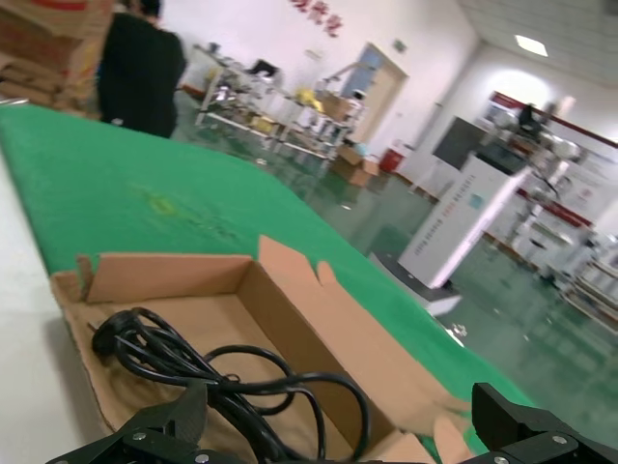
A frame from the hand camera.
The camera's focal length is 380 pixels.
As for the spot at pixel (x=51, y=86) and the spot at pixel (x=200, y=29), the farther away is the spot at pixel (x=200, y=29).
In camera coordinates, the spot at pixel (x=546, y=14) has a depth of 5.1 meters.
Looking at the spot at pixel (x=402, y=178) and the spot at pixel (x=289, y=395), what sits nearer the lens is the spot at pixel (x=289, y=395).
